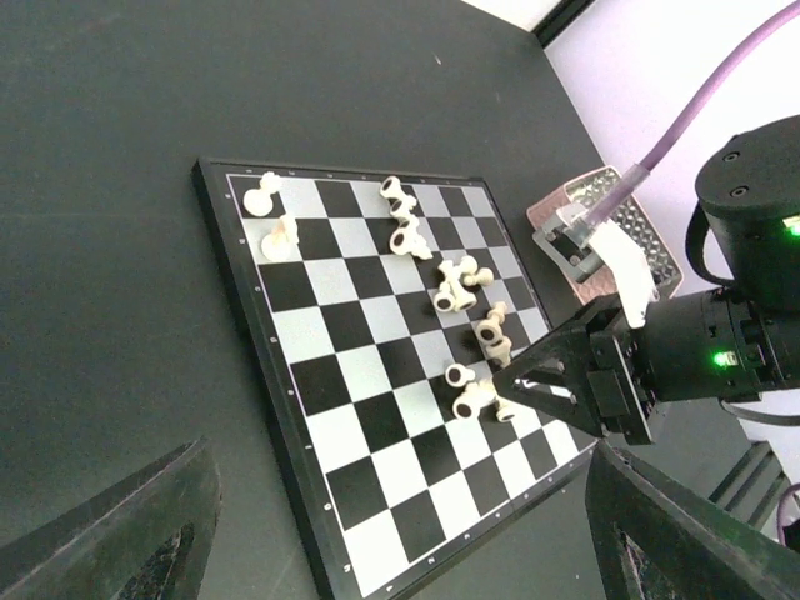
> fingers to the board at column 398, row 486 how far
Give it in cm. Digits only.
20.4
